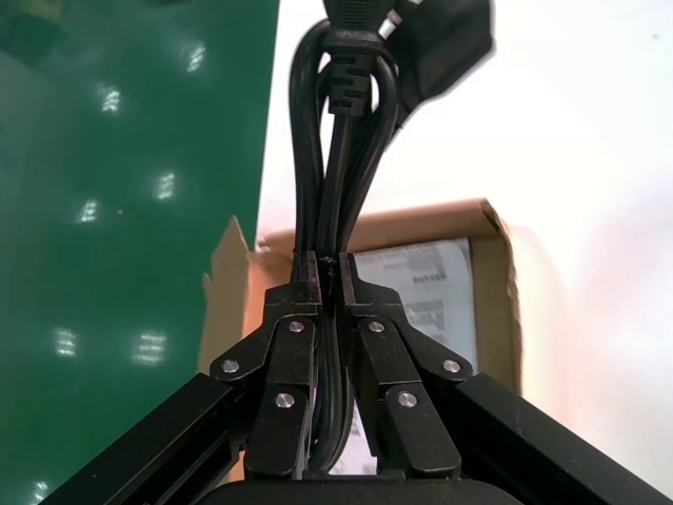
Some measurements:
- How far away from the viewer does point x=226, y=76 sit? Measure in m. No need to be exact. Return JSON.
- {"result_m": 1.52}
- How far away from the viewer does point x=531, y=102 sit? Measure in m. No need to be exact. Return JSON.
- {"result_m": 0.32}
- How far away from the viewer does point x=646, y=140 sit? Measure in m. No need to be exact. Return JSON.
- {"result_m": 0.28}
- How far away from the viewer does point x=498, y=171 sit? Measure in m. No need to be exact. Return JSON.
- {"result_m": 0.32}
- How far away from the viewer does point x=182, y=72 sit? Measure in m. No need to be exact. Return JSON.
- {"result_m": 1.62}
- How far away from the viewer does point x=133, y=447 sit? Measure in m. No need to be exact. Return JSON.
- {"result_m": 0.08}
